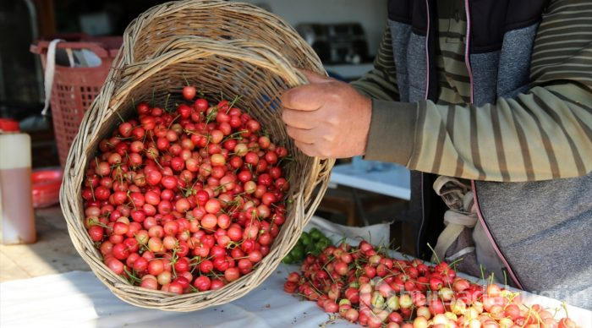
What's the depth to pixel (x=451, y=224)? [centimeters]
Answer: Depth: 111.9 centimeters.
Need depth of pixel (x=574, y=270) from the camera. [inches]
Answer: Estimated at 40.9 inches.
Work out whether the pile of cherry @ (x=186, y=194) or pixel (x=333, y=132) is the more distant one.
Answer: It's the pile of cherry @ (x=186, y=194).
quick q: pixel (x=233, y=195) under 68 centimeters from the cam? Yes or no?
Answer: No.
